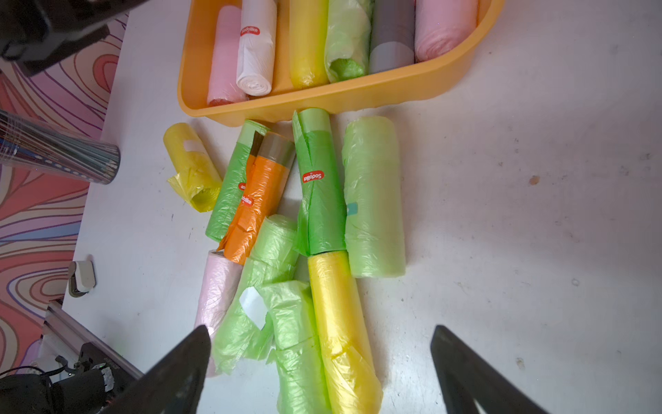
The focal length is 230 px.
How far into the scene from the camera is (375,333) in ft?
0.759

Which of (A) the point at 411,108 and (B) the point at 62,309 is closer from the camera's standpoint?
(A) the point at 411,108

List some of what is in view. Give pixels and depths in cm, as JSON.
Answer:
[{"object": "shallow orange-yellow plastic storage box", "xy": [323, 99], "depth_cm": 23.1}, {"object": "yellow plastic trash-bag roll", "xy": [333, 287], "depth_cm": 21.7}]

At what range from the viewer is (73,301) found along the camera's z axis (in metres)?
0.495

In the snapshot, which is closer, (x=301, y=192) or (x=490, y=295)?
(x=490, y=295)

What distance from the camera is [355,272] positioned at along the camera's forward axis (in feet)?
0.678

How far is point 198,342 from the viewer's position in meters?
0.084

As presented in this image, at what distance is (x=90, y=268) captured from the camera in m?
0.473

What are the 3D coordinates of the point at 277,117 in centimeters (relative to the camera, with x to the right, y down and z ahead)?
(-5.2, -10.4, 29.0)

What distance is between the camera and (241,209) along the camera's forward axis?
276 mm

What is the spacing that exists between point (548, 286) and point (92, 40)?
1.306 feet

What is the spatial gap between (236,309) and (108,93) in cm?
68.5

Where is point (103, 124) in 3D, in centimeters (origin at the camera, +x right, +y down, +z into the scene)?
(-55.6, -19.8, 59.6)

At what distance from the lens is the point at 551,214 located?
18.7 centimetres

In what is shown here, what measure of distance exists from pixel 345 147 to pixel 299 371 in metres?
0.201

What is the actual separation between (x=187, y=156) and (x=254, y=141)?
125 mm

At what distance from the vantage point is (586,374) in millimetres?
167

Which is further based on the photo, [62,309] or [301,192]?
[62,309]
